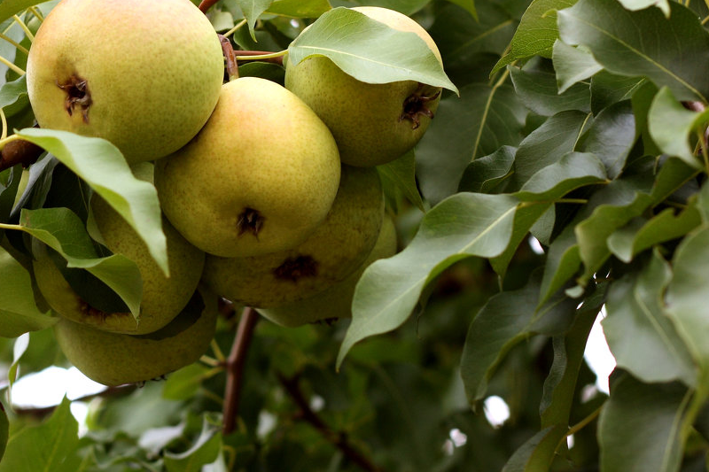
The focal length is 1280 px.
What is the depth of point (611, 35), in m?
0.404
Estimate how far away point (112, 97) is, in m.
0.401
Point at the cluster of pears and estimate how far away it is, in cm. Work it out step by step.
Position in the image: (213, 175)
Edges: (55, 6), (346, 316)
Apparent span = √((346 - 55)² + (316 - 6)²) = 425 px
Real span ≈ 14.2 cm
Distance = focal length × real span / apparent span = 1280 × 14.2 / 425 = 42.8 cm
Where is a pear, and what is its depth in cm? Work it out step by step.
Position in the image: (127, 65)
Edges: (30, 50), (221, 81)
Apparent span = √((221 - 30)² + (81 - 50)²) = 193 px
Real span ≈ 6.1 cm
Distance = focal length × real span / apparent span = 1280 × 6.1 / 193 = 40.5 cm
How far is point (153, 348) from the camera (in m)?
0.476
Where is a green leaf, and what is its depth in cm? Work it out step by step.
Position in the image: (427, 260)
Edges: (337, 358), (508, 196)
Apparent span = √((508 - 337)² + (358 - 196)²) = 236 px
Real span ≈ 7.2 cm
Distance = focal length × real span / apparent span = 1280 × 7.2 / 236 = 39.1 cm
